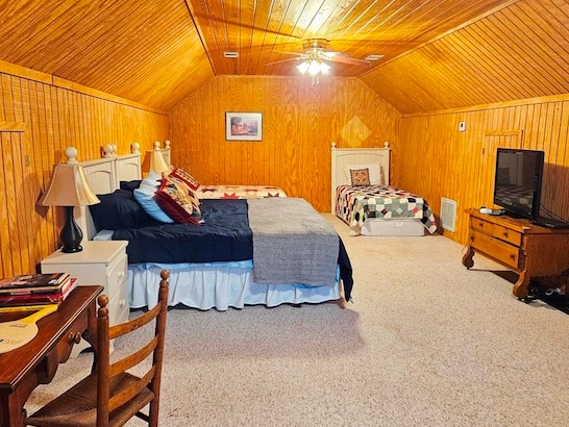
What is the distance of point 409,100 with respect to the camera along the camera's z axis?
663 cm

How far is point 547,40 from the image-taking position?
11.0 ft

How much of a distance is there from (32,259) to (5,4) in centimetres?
143

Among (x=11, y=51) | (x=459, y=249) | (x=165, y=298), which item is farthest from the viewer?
(x=459, y=249)

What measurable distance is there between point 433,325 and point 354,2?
2.43 metres

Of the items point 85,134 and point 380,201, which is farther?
point 380,201

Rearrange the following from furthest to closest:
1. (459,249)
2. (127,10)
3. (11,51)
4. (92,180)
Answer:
(459,249) > (92,180) > (127,10) > (11,51)

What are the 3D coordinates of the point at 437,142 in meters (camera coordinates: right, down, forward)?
(2.15, -1.01, 6.32)

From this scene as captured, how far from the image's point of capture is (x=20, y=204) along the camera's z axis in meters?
2.47

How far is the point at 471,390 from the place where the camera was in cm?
245

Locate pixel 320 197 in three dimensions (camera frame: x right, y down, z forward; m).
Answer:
(0.61, -0.27, 7.53)

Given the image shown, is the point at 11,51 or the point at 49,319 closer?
the point at 49,319

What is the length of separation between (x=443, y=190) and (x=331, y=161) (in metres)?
1.94

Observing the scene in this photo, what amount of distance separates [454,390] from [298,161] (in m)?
5.32

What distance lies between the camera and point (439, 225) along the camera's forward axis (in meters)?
6.32

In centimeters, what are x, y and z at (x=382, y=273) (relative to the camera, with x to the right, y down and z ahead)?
(99, 60, 448)

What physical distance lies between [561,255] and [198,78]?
496 cm

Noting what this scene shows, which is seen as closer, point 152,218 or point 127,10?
point 127,10

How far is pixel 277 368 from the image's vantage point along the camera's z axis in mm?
2656

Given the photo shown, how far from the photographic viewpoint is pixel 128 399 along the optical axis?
5.09 feet

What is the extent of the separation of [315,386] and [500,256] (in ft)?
7.97

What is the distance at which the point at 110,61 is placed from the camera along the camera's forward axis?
11.1ft

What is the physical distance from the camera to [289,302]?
3605 millimetres
